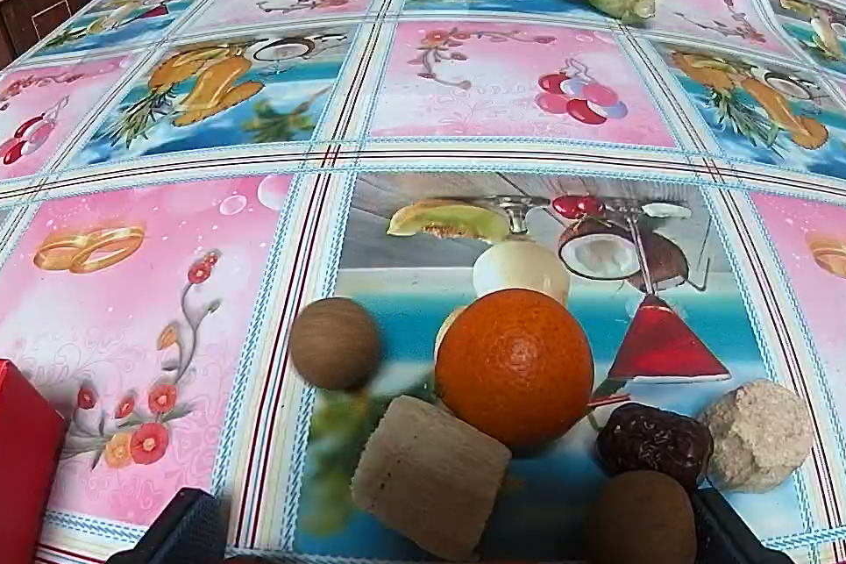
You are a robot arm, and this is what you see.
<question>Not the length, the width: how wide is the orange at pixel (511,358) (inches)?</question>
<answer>1.3 inches.</answer>
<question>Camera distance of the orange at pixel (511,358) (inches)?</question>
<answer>4.1 inches.</answer>
